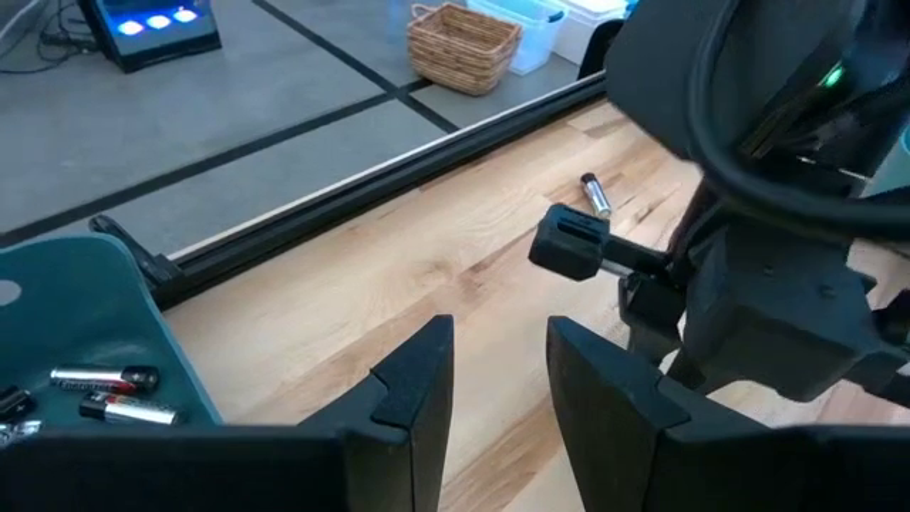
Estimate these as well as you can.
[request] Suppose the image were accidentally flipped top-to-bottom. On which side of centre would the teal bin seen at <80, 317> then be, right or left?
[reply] left
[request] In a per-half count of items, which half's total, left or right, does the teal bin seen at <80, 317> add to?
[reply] left
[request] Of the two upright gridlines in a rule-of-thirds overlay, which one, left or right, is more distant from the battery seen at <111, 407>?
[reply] right
